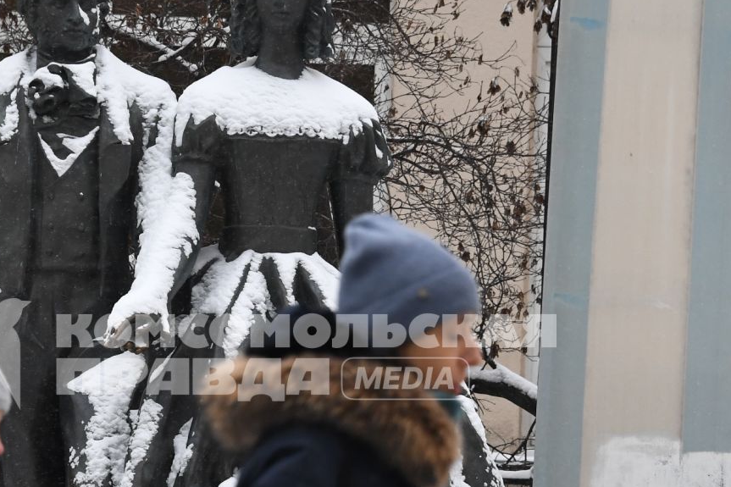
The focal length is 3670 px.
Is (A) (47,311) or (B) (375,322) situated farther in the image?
(A) (47,311)

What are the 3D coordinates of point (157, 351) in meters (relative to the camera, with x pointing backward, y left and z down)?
(-9.65, 0.55, 0.28)

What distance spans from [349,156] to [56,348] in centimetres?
96

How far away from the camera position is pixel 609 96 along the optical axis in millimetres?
13203

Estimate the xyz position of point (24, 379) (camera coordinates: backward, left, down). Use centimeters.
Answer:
(-986, 92, 36)

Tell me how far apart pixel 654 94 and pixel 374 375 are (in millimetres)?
8710

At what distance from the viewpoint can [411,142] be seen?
16.3 metres

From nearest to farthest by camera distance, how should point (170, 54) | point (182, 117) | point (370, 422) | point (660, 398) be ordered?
1. point (370, 422)
2. point (182, 117)
3. point (660, 398)
4. point (170, 54)

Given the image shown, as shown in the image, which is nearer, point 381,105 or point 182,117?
point 182,117

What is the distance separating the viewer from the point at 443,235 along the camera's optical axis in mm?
16595

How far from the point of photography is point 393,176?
16439 mm

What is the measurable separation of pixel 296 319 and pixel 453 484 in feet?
14.9

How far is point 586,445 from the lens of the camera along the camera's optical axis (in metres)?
13.2

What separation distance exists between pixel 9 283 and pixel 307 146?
912 mm

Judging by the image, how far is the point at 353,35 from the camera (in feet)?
55.4

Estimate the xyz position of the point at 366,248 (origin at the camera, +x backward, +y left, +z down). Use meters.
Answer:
(-4.73, 0.00, 0.01)

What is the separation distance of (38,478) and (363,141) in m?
1.27

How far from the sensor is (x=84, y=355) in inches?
390

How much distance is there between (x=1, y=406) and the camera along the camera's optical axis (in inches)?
239

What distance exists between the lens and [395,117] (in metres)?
17.0

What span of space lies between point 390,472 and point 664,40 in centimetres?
876

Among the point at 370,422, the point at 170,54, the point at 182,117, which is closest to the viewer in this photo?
the point at 370,422

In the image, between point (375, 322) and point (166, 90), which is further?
point (166, 90)
